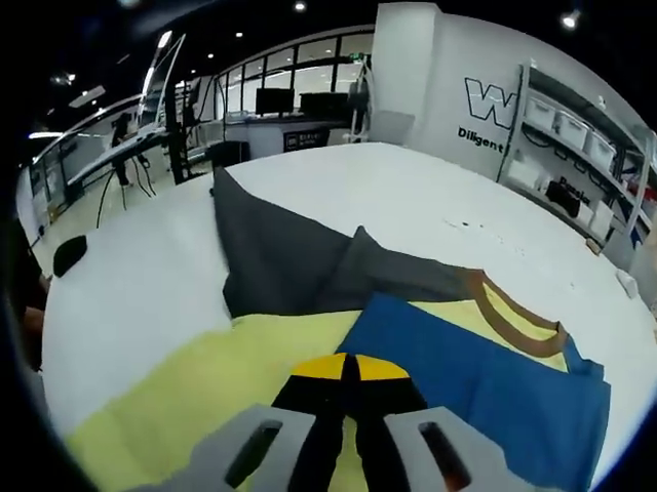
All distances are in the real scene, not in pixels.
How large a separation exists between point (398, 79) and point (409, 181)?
212.1cm

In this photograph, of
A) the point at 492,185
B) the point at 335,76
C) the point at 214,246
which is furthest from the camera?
the point at 335,76

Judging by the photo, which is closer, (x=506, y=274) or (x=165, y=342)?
(x=165, y=342)

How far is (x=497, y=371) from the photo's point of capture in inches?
4.10

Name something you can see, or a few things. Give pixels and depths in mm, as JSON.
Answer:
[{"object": "blue panel", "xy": [482, 384], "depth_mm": 98}, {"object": "brown collar", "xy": [513, 319], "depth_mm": 143}, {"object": "yellow cloth", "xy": [195, 405], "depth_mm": 79}, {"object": "grey sleeve", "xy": [277, 267], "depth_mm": 172}]

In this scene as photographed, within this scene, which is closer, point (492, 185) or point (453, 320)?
point (453, 320)

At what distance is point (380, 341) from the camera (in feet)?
0.41

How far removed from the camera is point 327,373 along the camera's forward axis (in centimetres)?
8.5

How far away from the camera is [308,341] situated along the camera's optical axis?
123 mm

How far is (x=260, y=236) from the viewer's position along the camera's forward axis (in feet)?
0.67

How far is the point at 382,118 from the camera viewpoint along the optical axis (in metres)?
1.82

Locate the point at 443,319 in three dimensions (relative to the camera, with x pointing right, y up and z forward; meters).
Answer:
(0.076, -0.045, 0.142)

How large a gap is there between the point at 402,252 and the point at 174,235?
0.866ft

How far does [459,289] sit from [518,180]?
180.1cm

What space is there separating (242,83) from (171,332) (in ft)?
20.18

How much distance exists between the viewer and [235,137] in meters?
1.98

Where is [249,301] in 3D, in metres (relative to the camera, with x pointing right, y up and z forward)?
(-0.062, -0.030, 0.136)

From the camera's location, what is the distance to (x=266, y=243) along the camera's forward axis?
0.20 m
